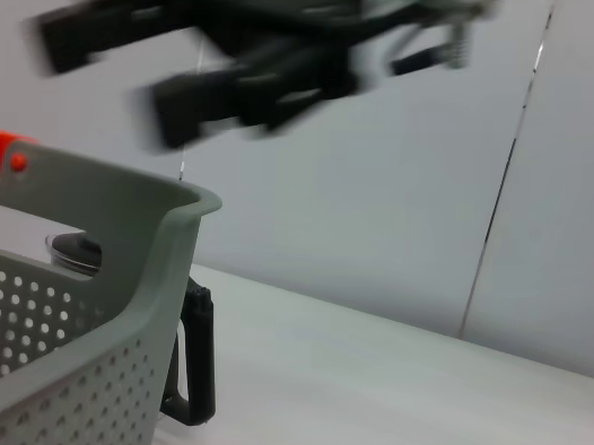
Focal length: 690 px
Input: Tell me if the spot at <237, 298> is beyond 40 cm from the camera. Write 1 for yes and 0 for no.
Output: 1
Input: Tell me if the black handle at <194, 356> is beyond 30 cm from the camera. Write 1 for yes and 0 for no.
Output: 1
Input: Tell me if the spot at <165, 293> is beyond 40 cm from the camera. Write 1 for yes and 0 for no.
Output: 0
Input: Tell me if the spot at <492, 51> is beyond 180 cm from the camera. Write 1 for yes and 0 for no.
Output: 0
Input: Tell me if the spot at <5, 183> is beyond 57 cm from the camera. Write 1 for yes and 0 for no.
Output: 0
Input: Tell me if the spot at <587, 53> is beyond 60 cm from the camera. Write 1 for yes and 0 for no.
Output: 1
